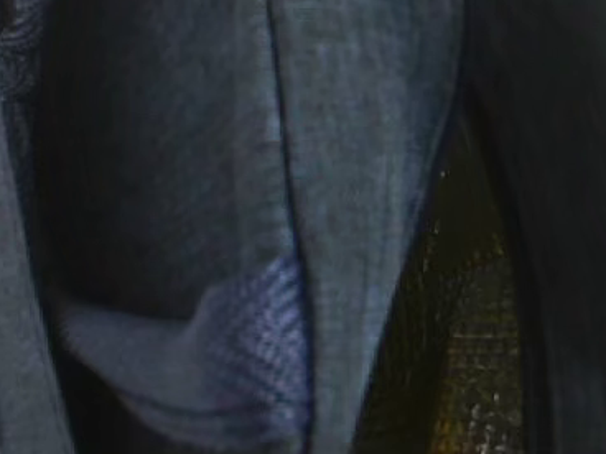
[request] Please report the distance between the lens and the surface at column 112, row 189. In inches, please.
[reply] 5.7in
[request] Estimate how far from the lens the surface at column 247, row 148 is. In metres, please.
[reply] 0.111m
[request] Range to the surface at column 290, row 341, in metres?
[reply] 0.100m
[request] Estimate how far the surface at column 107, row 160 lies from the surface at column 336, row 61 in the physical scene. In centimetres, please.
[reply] 5.4cm
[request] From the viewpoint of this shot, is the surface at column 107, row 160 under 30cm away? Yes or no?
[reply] Yes
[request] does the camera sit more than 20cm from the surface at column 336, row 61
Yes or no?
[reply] No
